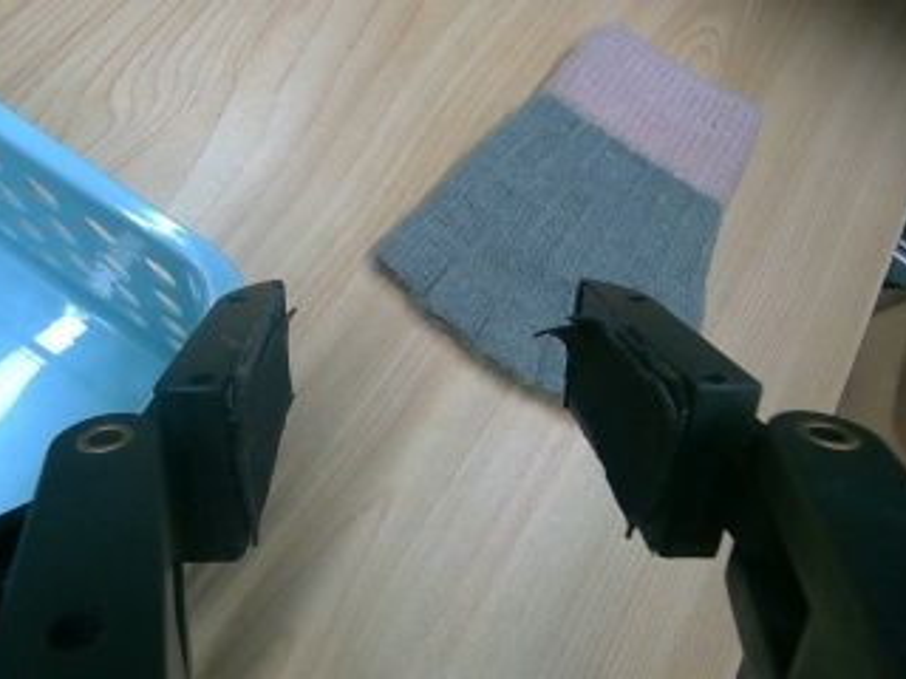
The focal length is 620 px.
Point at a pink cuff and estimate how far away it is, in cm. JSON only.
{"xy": [689, 123], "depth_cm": 25.8}
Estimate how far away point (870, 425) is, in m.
0.245
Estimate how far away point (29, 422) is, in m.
0.174
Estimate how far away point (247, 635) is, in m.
0.167
